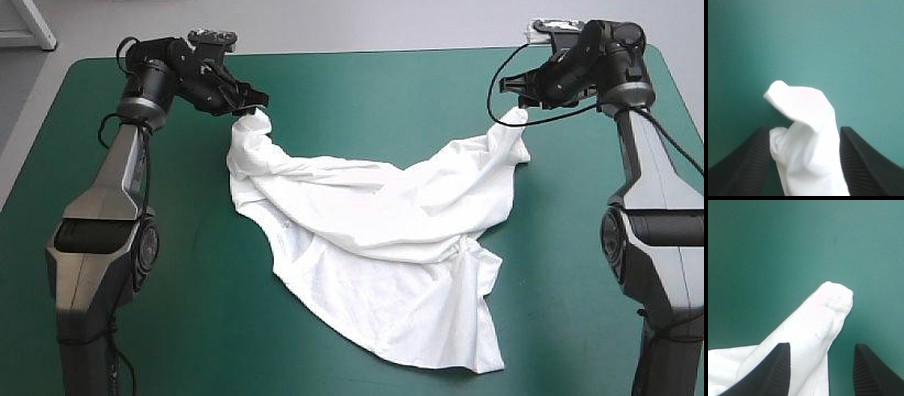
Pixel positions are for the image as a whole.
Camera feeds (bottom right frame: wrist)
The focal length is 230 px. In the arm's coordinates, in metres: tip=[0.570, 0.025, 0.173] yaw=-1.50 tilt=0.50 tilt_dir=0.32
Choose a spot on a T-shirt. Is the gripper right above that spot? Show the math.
T-shirt: pixel (819, 314)
Spot straight below the gripper: (833, 346)
Error right in the picture ≈ -0.011 m
Error up in the picture ≈ 0.029 m
Picture right, in the arm's axes = (cos(yaw), sin(yaw)) = (cos(-1.50), sin(-1.50)) = (0.071, -0.997)
Picture up, in the arm's axes = (-sin(yaw), cos(yaw)) = (0.997, 0.071)
Move = error right · picture right + error up · picture up = -0.011 · (0.071, -0.997) + 0.029 · (0.997, 0.071) = (0.028, 0.013) m
Goal = tip + move = (0.570, 0.025) + (0.028, 0.013) = (0.598, 0.038) m
Distance to move = √(0.028² + 0.013²) = 0.031 m
Lined up (within 0.02 m)? 0.031 ≥ 0.02, so no
